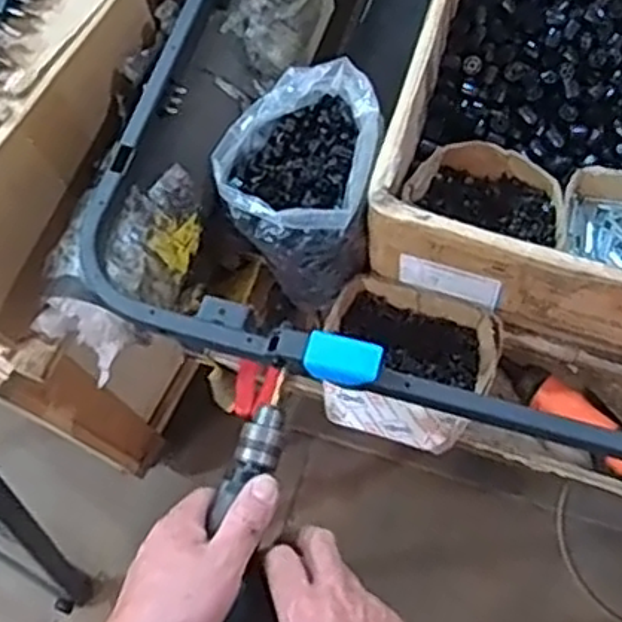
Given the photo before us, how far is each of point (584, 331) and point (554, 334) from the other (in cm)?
4.4

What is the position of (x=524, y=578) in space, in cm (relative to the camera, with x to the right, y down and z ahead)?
(35.8, 44.2, 142.9)

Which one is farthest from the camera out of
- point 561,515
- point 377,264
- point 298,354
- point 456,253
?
point 561,515

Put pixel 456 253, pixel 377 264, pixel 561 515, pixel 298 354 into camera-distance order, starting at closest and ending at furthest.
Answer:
pixel 298 354 → pixel 456 253 → pixel 377 264 → pixel 561 515

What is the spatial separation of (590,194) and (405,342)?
0.255 meters

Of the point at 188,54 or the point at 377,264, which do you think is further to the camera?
the point at 377,264

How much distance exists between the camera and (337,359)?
2.030ft

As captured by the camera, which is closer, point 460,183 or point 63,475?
point 460,183

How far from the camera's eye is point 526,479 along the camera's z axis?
4.848 feet

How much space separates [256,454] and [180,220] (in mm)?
238

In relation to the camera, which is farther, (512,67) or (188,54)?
(512,67)

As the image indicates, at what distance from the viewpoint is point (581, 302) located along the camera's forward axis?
75.2 cm

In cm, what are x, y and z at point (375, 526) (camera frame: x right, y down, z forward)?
(11.3, 36.0, 146.7)

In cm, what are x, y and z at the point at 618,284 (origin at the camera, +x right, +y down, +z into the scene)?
(26.5, -2.2, 70.4)

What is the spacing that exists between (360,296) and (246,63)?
0.873 feet

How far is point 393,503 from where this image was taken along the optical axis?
4.813 feet

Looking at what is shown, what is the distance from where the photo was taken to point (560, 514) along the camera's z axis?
1457 millimetres

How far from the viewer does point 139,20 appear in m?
0.785

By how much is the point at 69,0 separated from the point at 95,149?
0.140m

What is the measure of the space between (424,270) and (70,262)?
1.065 feet

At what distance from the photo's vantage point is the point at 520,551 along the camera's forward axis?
143.2 cm

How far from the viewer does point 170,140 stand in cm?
76.2

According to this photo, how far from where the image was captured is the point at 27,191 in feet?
2.521
